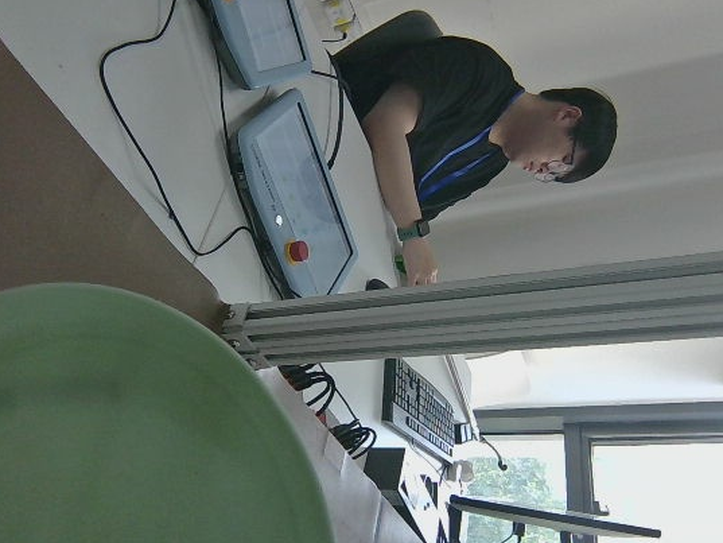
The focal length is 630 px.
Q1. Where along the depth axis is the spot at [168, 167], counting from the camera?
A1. 27.5 inches.

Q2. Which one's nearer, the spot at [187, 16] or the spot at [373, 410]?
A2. The spot at [187, 16].

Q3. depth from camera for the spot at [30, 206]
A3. 15.3 inches.

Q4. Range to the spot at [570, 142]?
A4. 60.2 inches.

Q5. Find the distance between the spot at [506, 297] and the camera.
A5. 18.5 inches.

